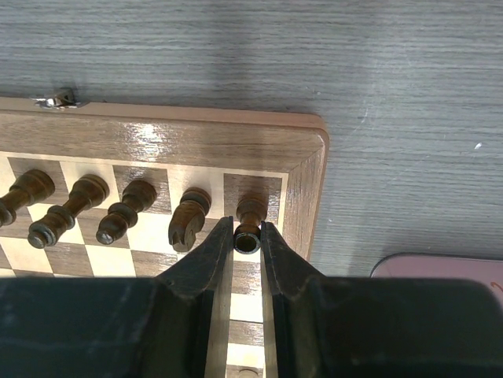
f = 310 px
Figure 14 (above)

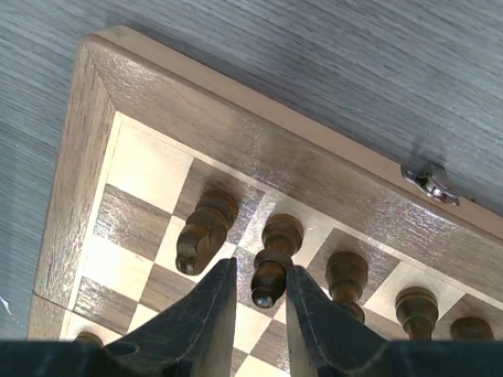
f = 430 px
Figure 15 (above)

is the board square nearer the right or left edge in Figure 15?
Left
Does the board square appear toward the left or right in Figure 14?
Left
